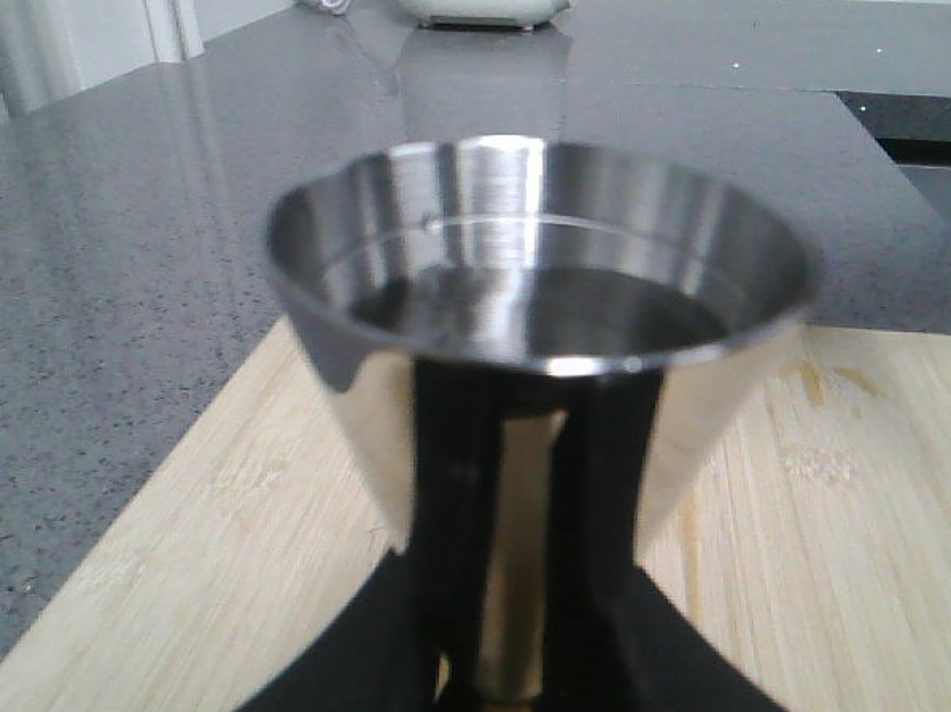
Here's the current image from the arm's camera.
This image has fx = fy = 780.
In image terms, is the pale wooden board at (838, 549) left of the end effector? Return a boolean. false
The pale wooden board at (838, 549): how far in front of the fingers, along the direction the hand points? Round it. approximately 7cm
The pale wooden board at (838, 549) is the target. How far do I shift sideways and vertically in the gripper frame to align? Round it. right 8cm, down 5cm
